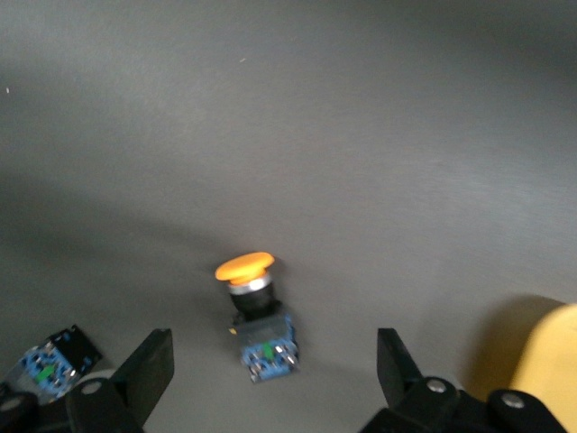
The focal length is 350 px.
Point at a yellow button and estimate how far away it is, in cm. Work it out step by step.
Pixel: (239, 271)
Endpoints: (219, 279), (272, 257)
Apparent size = sqrt((272 - 219)**2 + (279 - 257)**2) = 57 px
Real size ~ 3.8 cm
Depth = focal length * real size / apparent size = 350 * 3.8 / 57 = 23.3 cm
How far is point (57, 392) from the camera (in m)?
0.227
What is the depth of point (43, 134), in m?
0.247
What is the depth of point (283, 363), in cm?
23.0
